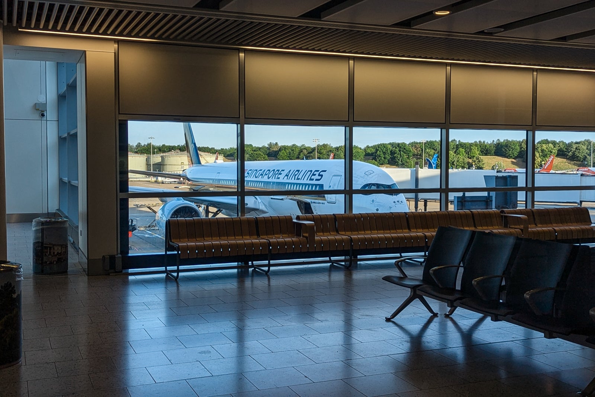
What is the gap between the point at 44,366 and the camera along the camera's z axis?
16.2ft

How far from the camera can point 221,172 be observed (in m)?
10.1

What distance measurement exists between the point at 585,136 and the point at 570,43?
4.30m

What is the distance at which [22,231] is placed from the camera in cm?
1535

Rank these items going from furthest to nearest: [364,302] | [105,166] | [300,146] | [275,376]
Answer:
[300,146], [105,166], [364,302], [275,376]

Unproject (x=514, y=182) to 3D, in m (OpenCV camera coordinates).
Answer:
(4.68, -0.35, 12.52)

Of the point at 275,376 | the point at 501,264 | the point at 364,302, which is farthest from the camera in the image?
the point at 364,302

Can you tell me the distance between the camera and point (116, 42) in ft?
30.0

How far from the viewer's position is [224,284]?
8633mm

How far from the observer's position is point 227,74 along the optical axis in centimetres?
989

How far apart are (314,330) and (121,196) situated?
468 cm

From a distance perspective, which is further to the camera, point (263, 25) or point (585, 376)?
point (263, 25)

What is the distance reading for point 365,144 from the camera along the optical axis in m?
11.3

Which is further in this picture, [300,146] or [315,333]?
[300,146]

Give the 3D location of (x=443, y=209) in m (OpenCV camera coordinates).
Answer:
(2.97, 0.22, 11.83)

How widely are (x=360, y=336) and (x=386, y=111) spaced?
617cm

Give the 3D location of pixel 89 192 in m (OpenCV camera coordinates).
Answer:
(-3.28, -0.10, 9.13)

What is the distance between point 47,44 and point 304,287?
17.4ft

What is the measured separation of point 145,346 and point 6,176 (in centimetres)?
1415

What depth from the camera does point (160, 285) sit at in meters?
8.56

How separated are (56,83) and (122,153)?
8539 millimetres

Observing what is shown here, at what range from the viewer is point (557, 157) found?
13.0 metres

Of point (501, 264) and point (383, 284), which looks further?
point (383, 284)
